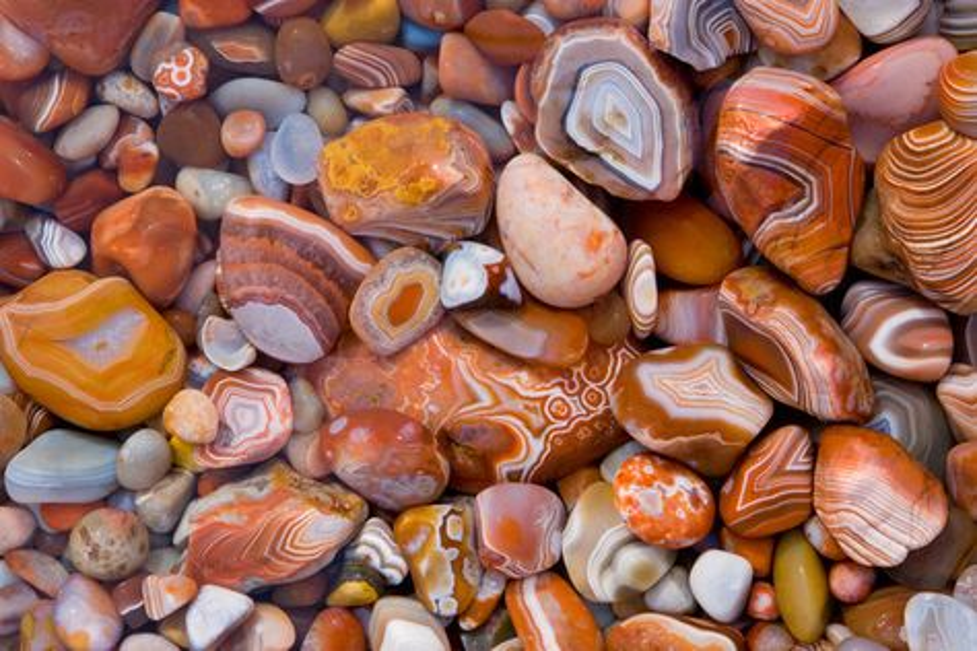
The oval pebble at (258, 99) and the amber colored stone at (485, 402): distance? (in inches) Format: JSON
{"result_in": 3.7}

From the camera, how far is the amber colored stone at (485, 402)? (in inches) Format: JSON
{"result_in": 16.1}

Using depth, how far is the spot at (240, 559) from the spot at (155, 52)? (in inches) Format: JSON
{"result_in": 5.0}

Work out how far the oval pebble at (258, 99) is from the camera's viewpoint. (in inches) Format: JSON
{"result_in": 16.4}

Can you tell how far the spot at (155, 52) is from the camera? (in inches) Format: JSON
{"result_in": 16.4}

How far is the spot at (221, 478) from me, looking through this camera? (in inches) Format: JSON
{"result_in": 16.3}

